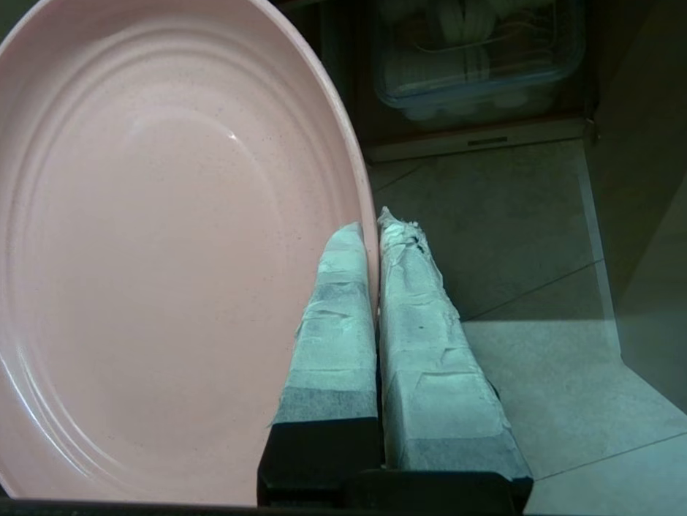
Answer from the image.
Q: From where this photo was taken, how far away is point 578,255? Reply in plain English.
A: The depth is 909 millimeters.
Q: What's the z-distance of point 637,53 from the camera? Reply in plain English.
A: Point 637,53 sits about 499 millimeters away.
Q: Find the distance between point 591,231 and the camera. Reply in plain English.
A: 906 millimeters.
Q: I need to know: is point 537,114 nearer the camera than point 235,158 is?
A: no
